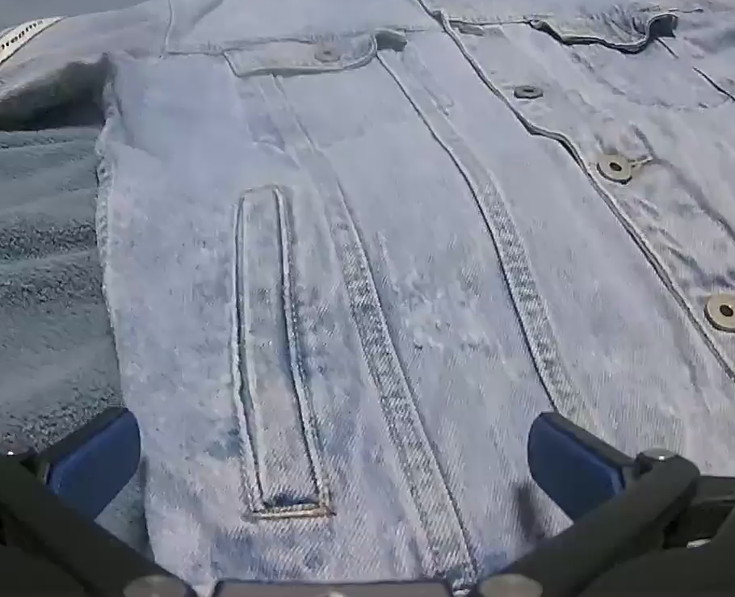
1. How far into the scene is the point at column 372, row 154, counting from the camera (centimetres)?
29.1
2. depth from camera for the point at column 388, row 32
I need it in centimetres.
40.5
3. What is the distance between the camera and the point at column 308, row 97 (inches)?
14.1
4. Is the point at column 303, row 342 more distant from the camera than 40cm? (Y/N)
N
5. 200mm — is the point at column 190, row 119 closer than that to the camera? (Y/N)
N
